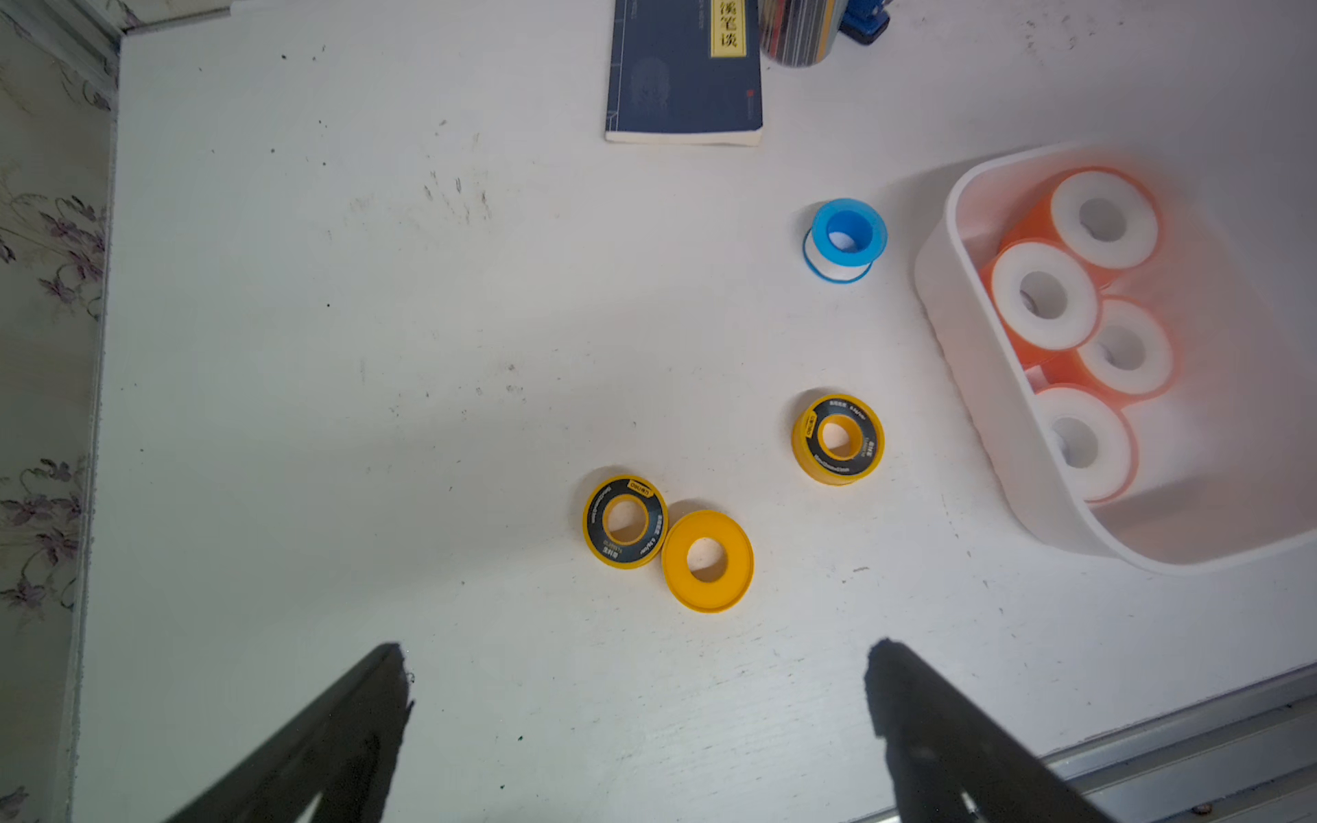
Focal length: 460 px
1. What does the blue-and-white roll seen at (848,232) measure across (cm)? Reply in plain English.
Maybe 5.1 cm.
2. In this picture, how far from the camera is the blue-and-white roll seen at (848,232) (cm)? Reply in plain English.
It's 35.5 cm away.
